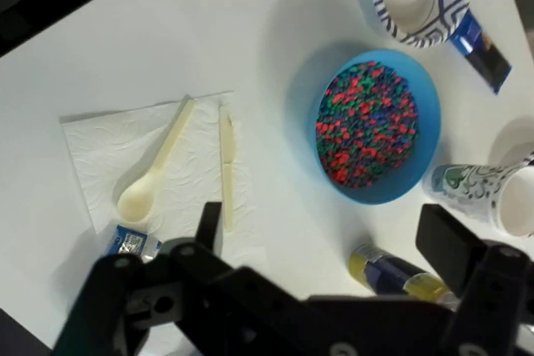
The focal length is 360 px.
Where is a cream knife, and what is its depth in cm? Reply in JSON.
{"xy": [226, 136], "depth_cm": 41.3}
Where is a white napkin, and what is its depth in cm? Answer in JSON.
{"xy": [114, 142], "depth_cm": 37.2}
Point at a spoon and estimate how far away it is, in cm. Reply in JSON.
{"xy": [136, 199], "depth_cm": 38.3}
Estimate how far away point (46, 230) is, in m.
0.363
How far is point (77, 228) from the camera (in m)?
0.373
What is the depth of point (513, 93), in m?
0.565
